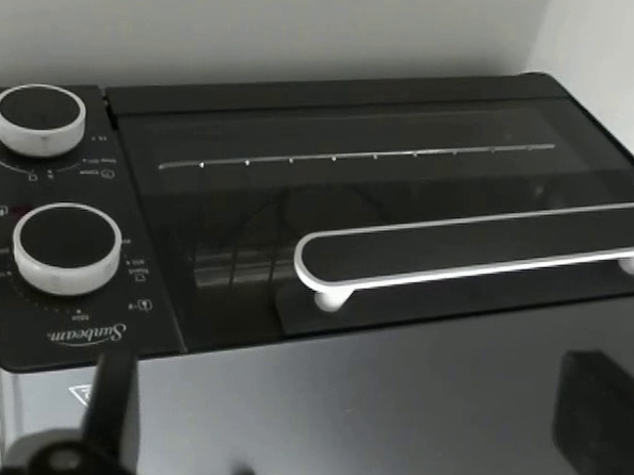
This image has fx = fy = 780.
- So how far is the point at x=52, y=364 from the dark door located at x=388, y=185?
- ~0.203 m
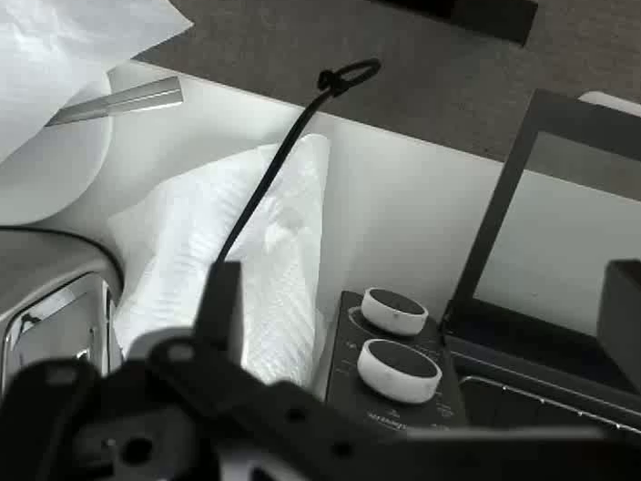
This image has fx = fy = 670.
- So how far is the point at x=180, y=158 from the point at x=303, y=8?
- ~0.813 m
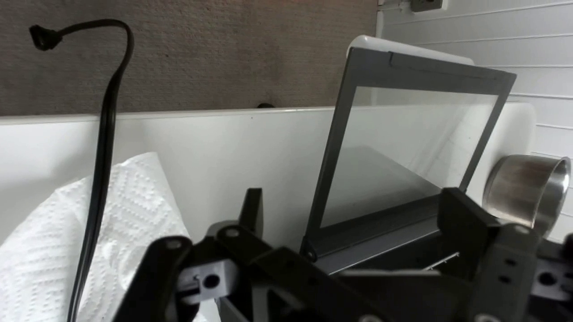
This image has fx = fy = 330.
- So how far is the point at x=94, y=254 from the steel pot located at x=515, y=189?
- ~0.566 m
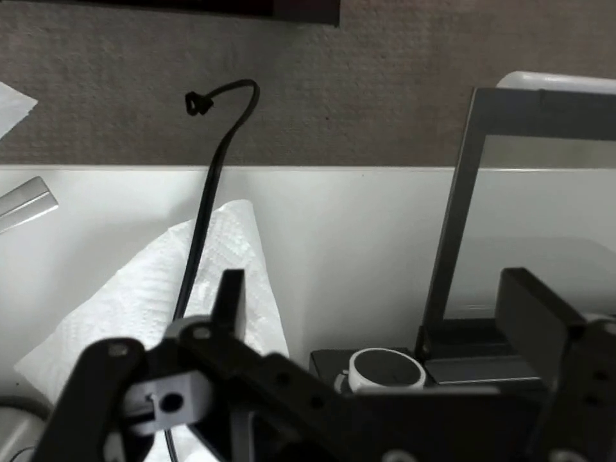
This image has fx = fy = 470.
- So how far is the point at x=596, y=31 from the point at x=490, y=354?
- ~1.101 m
